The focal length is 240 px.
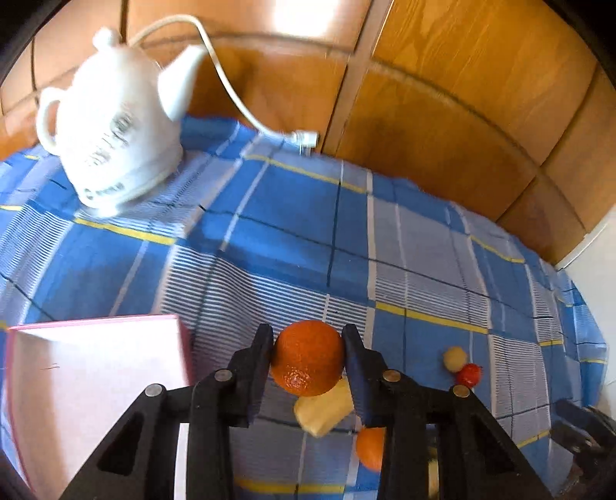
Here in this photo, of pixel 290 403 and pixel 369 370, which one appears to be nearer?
pixel 369 370

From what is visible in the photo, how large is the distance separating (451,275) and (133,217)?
35.8cm

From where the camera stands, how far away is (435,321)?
0.678ft

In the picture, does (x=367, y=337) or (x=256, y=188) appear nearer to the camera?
(x=367, y=337)

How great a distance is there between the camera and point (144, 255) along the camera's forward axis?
17.1 cm

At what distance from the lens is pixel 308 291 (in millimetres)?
191

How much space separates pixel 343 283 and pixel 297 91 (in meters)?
0.265

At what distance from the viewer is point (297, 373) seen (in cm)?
9.9

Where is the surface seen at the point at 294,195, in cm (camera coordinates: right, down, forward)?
(-1.2, -7.9, 24.8)

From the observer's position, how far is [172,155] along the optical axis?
0.210m

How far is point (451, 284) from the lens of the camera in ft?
0.780

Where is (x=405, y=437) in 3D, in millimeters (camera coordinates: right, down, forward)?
(28, 47, 49)

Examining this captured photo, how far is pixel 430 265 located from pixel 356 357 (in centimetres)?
19.8

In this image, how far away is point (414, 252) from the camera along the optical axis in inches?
9.82

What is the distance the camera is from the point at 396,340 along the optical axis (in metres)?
0.188

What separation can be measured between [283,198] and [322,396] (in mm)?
190

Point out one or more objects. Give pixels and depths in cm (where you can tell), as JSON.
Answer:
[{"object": "pink box", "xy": [96, 385]}, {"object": "white kettle", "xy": [112, 135]}, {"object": "blue checked cloth", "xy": [293, 239], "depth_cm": 21.3}]

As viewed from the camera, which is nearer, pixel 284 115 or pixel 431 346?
pixel 431 346
